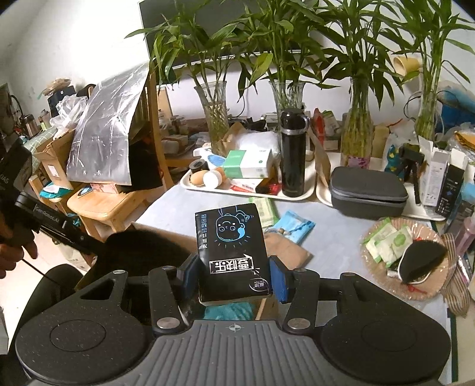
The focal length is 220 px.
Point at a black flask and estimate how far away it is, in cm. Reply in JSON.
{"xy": [294, 122], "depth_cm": 47.4}
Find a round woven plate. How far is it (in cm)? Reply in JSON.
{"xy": [396, 287], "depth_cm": 32.8}
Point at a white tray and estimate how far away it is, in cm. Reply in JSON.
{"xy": [413, 210], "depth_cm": 47.5}
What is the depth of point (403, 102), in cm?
76.3
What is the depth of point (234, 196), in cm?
64.2
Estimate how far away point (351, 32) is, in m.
0.418
